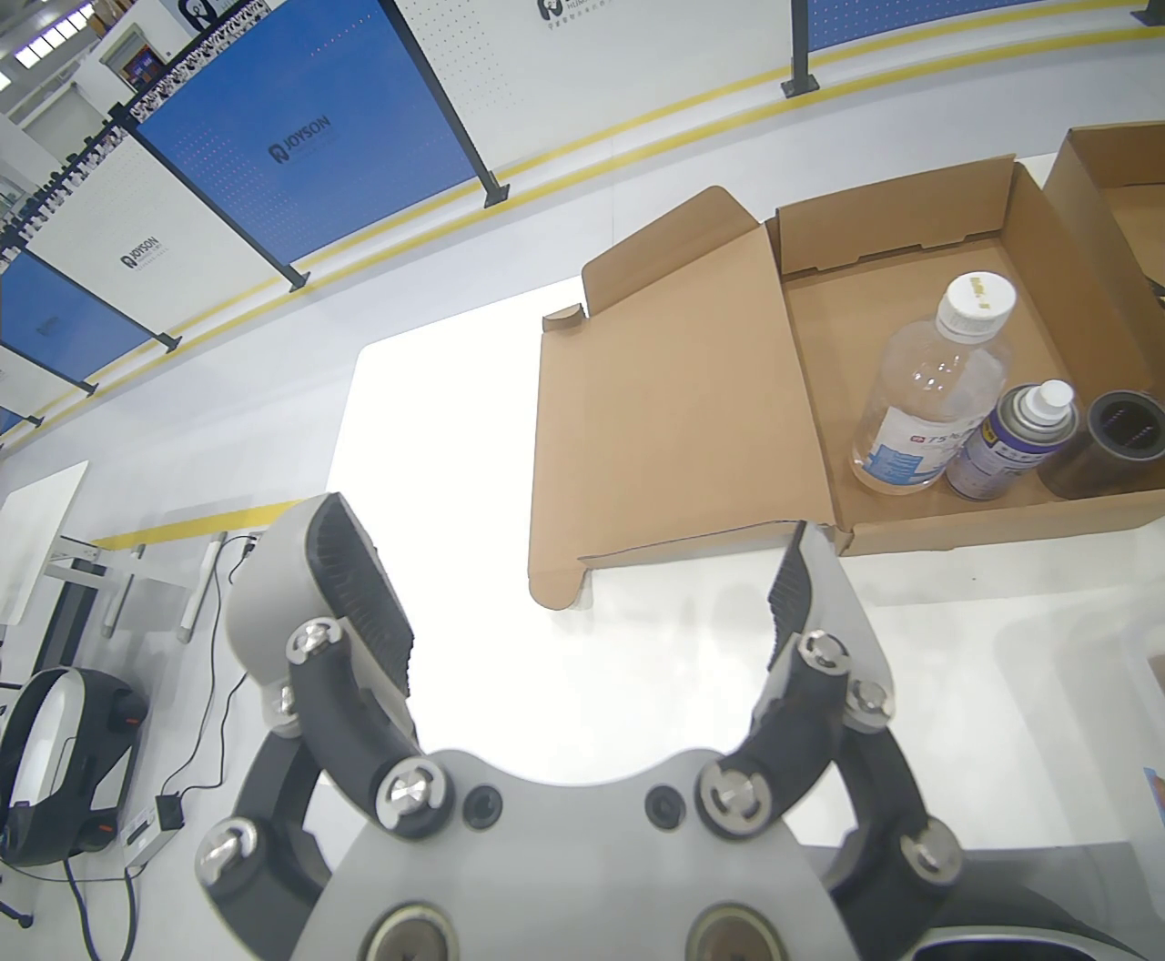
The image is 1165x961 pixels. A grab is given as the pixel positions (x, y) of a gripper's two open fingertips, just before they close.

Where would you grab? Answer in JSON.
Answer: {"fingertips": [[911, 299], [1019, 372]]}

